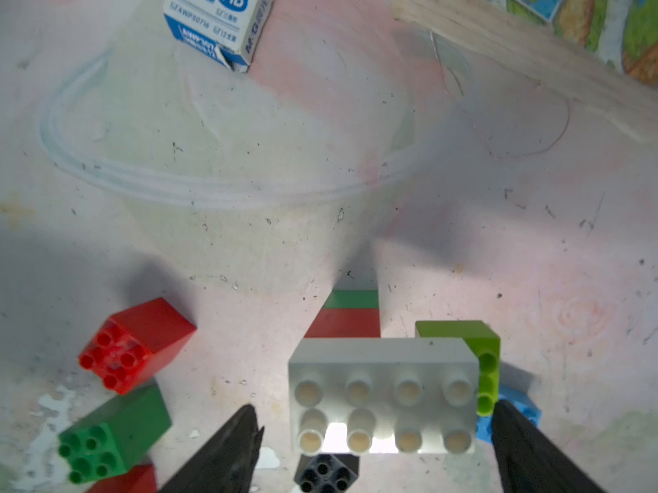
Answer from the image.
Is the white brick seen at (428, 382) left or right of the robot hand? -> right
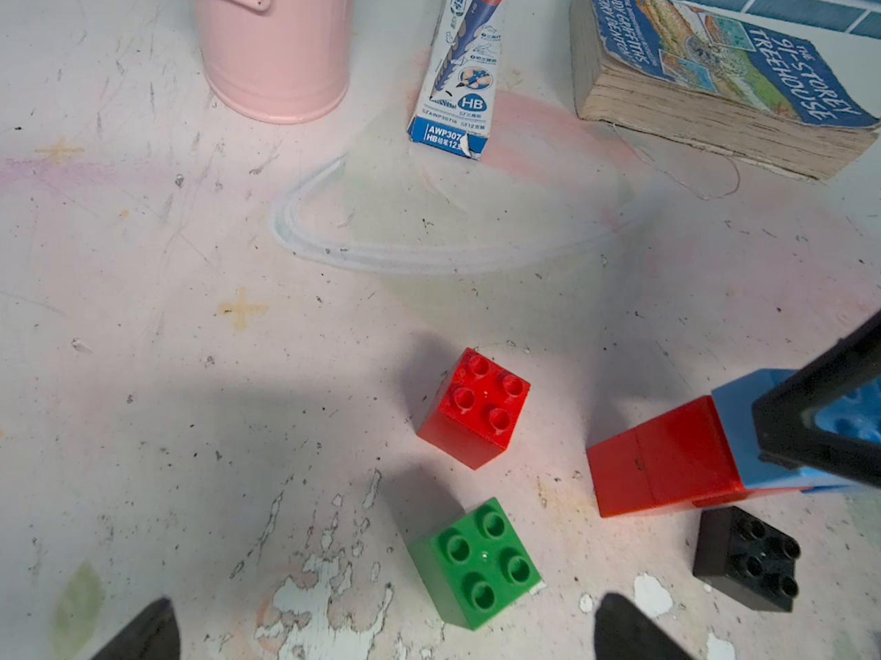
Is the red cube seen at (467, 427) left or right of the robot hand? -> right
